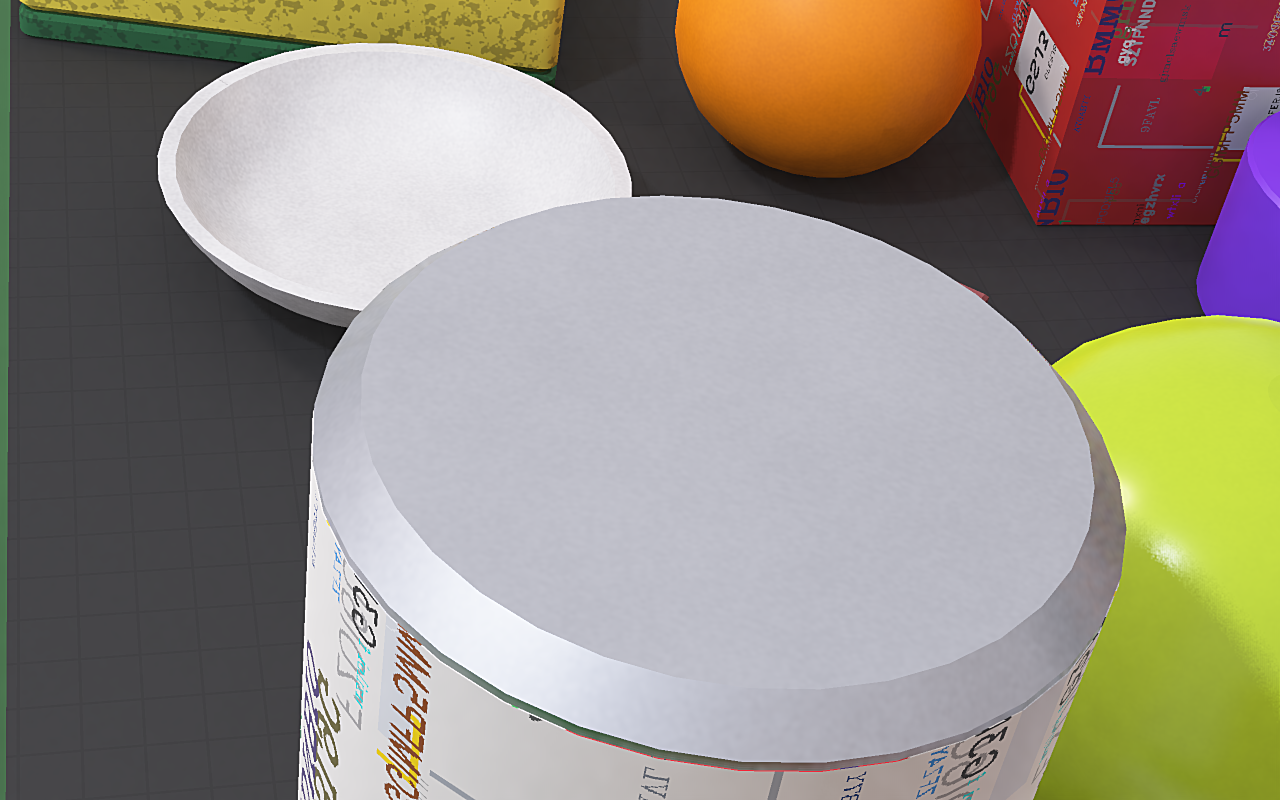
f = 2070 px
For this photo, is pixel (1057, 767) or the bowl at pixel (370, 166) closer to the camera?
Answer:
pixel (1057, 767)
If you measured straight from pixel (1076, 161) to the bowl at pixel (370, 166) with a ruler, what would you get (cm)?
Answer:
13.6 cm
How far back from the lens is pixel (1082, 36) (cm)?
Answer:
38.9 cm
Pick the nearer of pixel (1076, 161) and pixel (260, 275).
Answer:
pixel (260, 275)
From the camera's point of view, is pixel (1047, 793) or pixel (333, 725) farther away?
Answer:
pixel (1047, 793)
